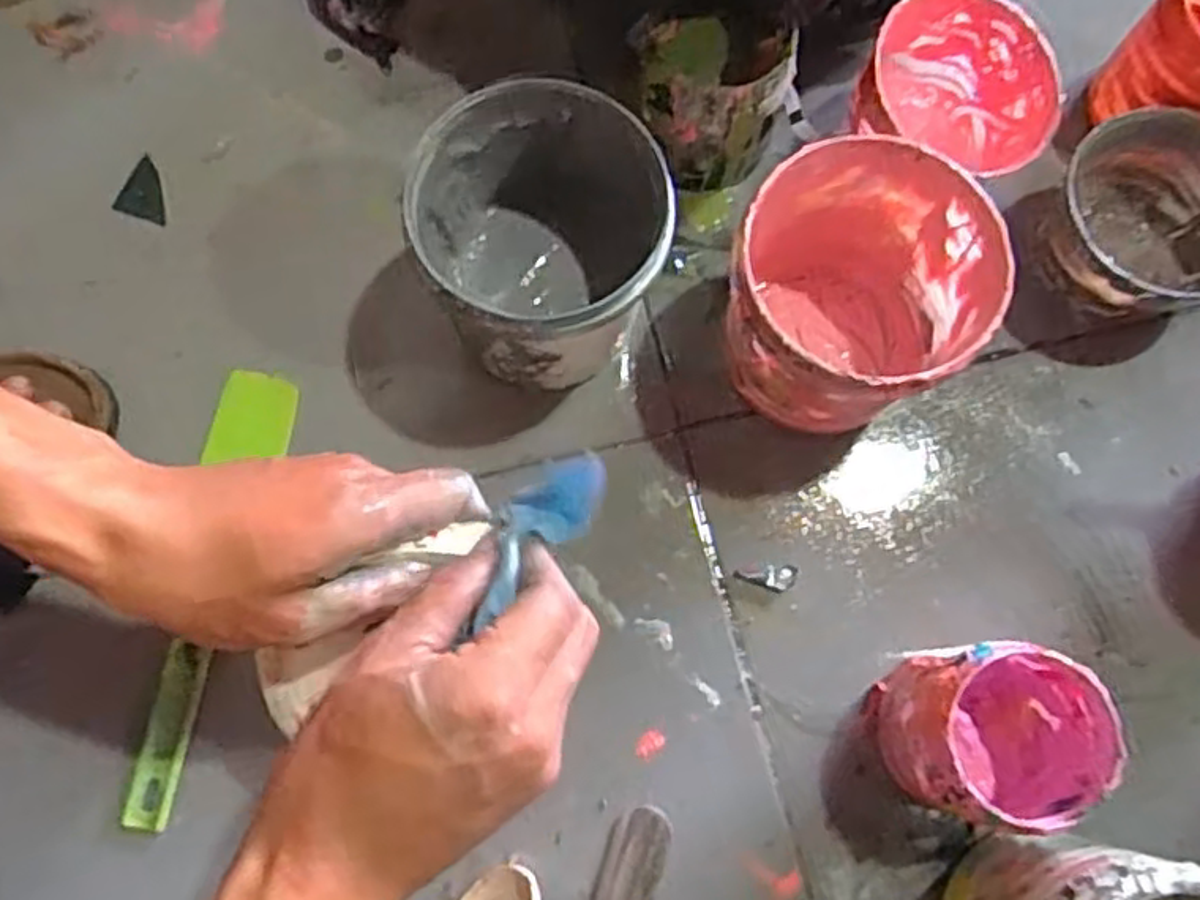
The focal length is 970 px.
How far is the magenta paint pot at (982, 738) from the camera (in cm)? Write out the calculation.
Edge pixels: (874, 736), (1123, 736)
Physical span ≈ 12.2 cm
Span in pixels = 1123 - 874 = 249 px
Depth = focal length × physical span / span in pixels = 970 × 12.2 / 249 = 47.5 cm
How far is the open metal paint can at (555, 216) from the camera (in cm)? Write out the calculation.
Edge pixels: (539, 78), (539, 389)
Physical span ≈ 16.5 cm
Span in pixels = 389 - 78 = 311 px
Depth = focal length × physical span / span in pixels = 970 × 16.5 / 311 = 51.5 cm
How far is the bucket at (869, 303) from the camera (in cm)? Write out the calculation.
Edge pixels: (858, 135), (858, 429)
Physical span ≈ 15.5 cm
Span in pixels = 429 - 135 = 294 px
Depth = focal length × physical span / span in pixels = 970 × 15.5 / 294 = 51.1 cm
